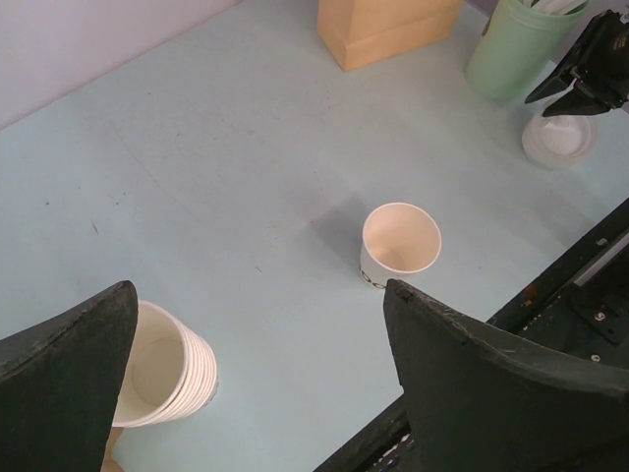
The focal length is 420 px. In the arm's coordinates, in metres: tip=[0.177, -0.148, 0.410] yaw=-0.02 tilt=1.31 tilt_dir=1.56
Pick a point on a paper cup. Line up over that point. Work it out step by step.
Paper cup: pixel (402, 236)
Going straight down, the gripper lands at: (278, 391)
Gap right in the picture ~ 0.161 m
Gap up in the picture ~ 0.181 m
Picture right, in the arm's axes = (cos(yaw), sin(yaw)) = (cos(-0.02), sin(-0.02)) = (1.000, -0.020)
Picture up, in the arm's axes = (-sin(yaw), cos(yaw)) = (0.020, 1.000)
Move = gap right * picture right + gap up * picture up = 0.161 * (1.000, -0.020) + 0.181 * (0.020, 1.000) = (0.165, 0.178) m
Goal = tip + move = (0.177, -0.148) + (0.165, 0.178) = (0.342, 0.030) m
Length of the move = sqrt(0.165**2 + 0.178**2) = 0.243 m
Lined up before moving (within 0.02 m)? 0.243 >= 0.02, so no
